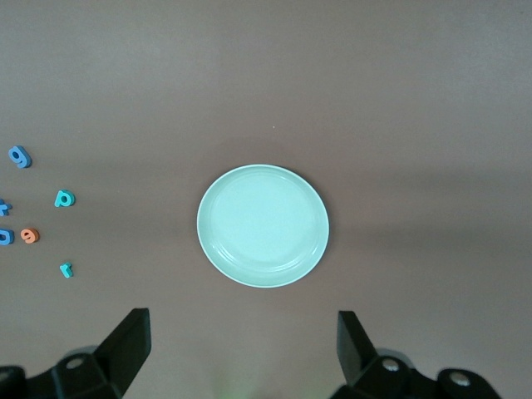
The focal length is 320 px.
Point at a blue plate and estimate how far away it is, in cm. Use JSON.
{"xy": [263, 220], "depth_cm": 49.8}
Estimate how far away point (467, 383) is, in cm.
9.2
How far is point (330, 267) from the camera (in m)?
0.513
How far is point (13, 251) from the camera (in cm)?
57.0
